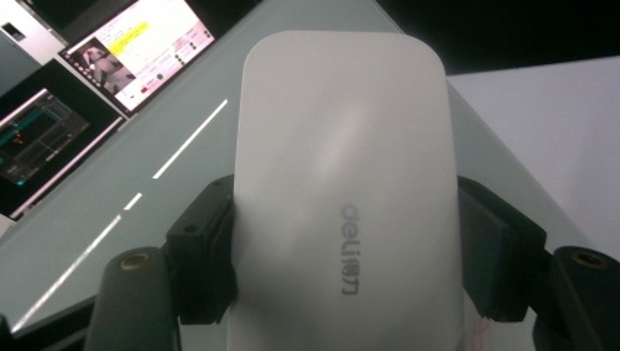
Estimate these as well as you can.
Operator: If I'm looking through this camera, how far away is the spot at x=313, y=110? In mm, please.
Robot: Its depth is about 85 millimeters.
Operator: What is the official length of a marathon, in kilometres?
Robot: 42.195 kilometres
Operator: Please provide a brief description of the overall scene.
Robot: A robotic gripper has its two jaws on either side of a pale, rounded object bearing the brand name "deli". Beneath it is a greyish surface, with a white area to the right. Lit screens are visible in the upper left, and the background is dark in places.
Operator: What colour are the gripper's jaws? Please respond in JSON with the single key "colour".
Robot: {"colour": "black"}
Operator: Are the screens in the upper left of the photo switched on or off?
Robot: The screens are switched on and show content.
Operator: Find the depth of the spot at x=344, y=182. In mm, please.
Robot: 81 millimeters, roughly.
